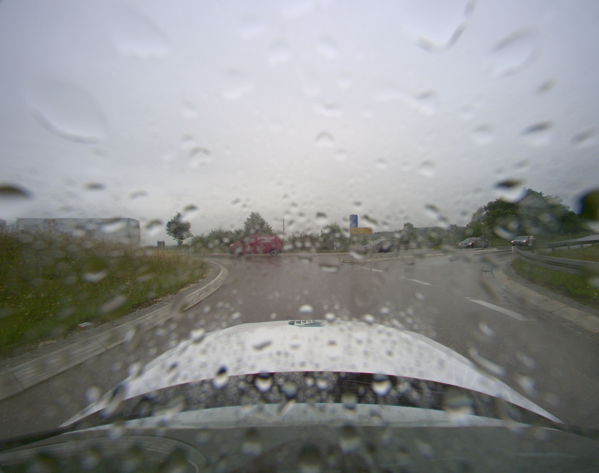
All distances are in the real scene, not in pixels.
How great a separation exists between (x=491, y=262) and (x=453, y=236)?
31079mm

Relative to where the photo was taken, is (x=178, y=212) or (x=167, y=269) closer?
(x=167, y=269)

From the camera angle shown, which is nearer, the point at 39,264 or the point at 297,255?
the point at 39,264

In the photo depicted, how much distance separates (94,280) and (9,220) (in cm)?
2315

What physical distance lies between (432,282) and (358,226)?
9014 mm

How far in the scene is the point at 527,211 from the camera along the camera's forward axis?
60675 mm

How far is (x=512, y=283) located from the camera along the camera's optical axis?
6.43 metres

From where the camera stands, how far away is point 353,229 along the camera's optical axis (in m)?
15.9

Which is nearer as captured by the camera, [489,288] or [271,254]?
[489,288]

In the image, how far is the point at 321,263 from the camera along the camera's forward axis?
1346 centimetres

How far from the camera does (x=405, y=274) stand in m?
8.78

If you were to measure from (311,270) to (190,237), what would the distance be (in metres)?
27.8

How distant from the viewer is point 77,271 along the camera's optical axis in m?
6.30

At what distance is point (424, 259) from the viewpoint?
14.9 metres

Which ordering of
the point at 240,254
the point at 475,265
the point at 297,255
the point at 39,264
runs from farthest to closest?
the point at 297,255 > the point at 240,254 > the point at 475,265 > the point at 39,264

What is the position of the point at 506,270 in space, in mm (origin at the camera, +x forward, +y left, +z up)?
(8559, -7745, -1339)

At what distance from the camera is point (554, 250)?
48.1 feet

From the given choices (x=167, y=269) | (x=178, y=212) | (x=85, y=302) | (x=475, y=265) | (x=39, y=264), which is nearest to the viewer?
(x=85, y=302)

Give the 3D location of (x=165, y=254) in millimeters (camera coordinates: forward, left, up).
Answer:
(11233, 6907, -948)

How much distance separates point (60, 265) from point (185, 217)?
31.5m

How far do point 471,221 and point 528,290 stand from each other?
78.9 m

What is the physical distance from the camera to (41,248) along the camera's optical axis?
21.1ft

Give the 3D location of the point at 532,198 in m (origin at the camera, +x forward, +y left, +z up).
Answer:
(62.88, -64.09, 10.21)
